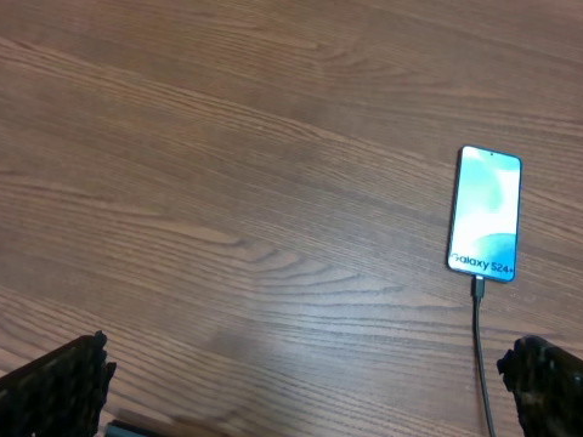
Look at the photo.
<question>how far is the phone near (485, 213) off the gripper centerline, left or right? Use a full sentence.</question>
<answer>The lateral move that lines the hand up with the phone near (485, 213) is 0.219 meters to the right.</answer>
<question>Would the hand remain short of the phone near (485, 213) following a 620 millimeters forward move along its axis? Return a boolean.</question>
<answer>False</answer>
